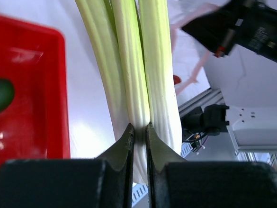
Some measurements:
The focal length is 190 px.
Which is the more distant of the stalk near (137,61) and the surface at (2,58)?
The surface at (2,58).

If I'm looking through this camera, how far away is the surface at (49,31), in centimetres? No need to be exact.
33cm.

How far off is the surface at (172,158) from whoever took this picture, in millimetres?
81mm.

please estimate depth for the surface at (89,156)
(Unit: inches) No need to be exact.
16in.

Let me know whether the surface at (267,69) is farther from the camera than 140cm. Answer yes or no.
No.

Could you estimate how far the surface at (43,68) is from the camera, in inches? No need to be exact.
15in.

